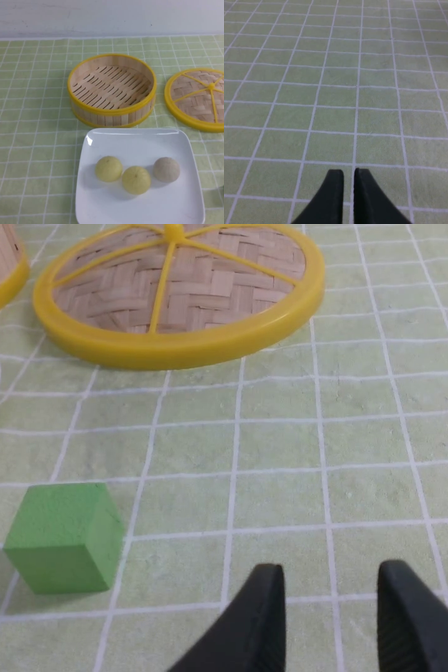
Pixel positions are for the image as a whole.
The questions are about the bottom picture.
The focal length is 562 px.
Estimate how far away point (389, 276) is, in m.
0.47
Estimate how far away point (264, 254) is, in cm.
44.2
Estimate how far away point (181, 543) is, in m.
0.27
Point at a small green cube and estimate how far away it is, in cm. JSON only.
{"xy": [64, 537], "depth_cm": 22.9}
